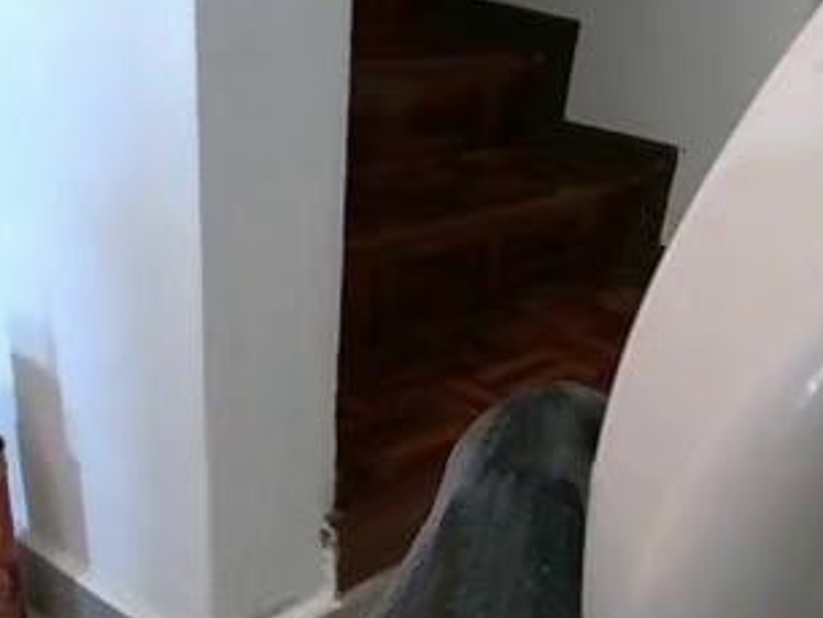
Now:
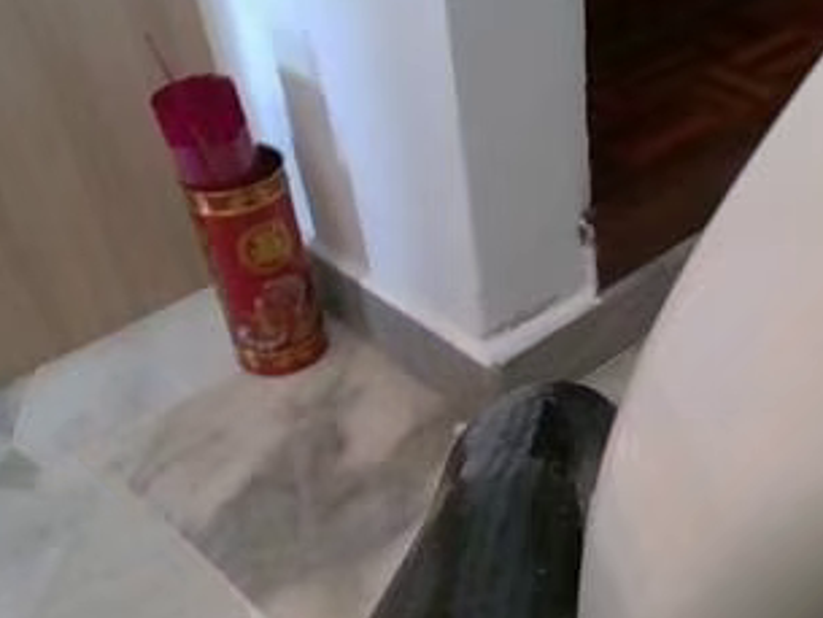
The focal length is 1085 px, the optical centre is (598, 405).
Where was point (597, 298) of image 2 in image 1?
[336, 601]
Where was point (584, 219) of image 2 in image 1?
[326, 522]
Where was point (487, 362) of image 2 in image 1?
out of view
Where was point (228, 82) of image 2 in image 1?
out of view
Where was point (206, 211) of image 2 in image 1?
out of view
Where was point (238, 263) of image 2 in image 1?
out of view
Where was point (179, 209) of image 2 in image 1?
out of view
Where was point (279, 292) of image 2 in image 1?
out of view
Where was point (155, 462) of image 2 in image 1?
out of view
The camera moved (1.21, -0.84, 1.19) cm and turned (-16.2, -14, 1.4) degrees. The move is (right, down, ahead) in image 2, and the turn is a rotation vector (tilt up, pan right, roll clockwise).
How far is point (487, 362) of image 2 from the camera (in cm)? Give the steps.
Same point in image 1: out of view, so can't triangulate
Depth by eye: about 100.7 cm
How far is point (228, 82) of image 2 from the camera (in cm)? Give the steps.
Same point in image 1: out of view, so can't triangulate
Depth by eye: about 98.1 cm
